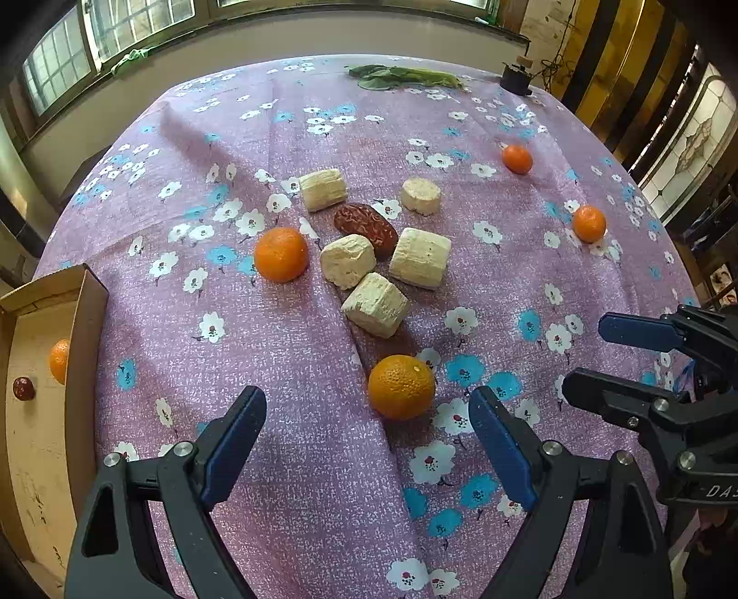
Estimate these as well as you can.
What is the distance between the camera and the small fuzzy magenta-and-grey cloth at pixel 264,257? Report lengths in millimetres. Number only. Not in frame
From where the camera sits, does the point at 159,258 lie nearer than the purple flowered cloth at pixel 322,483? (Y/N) N
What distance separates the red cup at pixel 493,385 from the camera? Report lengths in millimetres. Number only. Not in the image
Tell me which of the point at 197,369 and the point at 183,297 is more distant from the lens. point at 183,297
